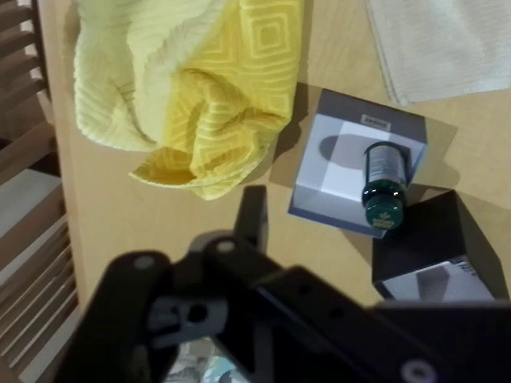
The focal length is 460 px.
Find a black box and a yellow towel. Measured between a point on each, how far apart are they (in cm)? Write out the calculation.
Black box: at (434, 245), depth ≈ 53.6 cm
Yellow towel: at (192, 59), depth ≈ 49.9 cm
Gap across the image ≈ 34.3 cm
Depth gap = 53.6 - 49.9 = 3.7 cm
Distance = √(gap across the image² + depth gap²) = √(34.3² + 3.7²) = 34.5 cm
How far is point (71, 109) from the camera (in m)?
0.605
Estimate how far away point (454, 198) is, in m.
0.580
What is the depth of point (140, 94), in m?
0.546
